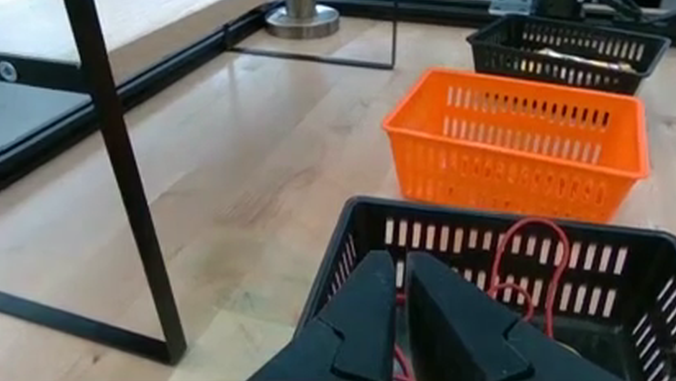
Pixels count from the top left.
**Please give distance of the surface at (437, 198) from the surface at (247, 306). Round it. Tell me briefly.**
Estimated: 14cm.

**What's the range from the camera to the surface at (459, 31)? Round it. Tell me briefly.**
Estimated at 68cm.

**Compute the depth difference, the surface at (238, 183) minus the surface at (522, 172). Round it. Tell me briefly.**
Close to 8cm.

**Give me the depth of the surface at (650, 120). Round it. Tell me briefly.**
46cm or so.

**Camera distance of the surface at (247, 306)? Round it. Tell me briefly.**
29cm from the camera.

**Work out how far the surface at (323, 229) is from the camera's viewpoint. Round it. Tell me briefly.**
Looks like 34cm.

